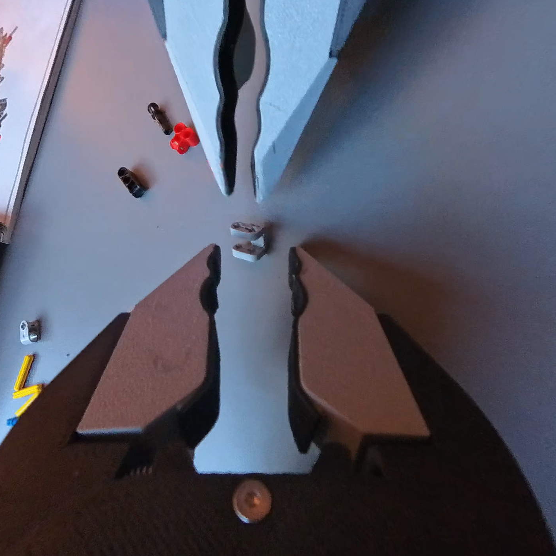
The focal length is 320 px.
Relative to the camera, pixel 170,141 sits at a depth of 7 in.
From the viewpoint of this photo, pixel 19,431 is 2 in away.
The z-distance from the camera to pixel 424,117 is 6 in.
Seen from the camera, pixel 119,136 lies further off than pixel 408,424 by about 6 in.
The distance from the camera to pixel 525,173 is 5 in.
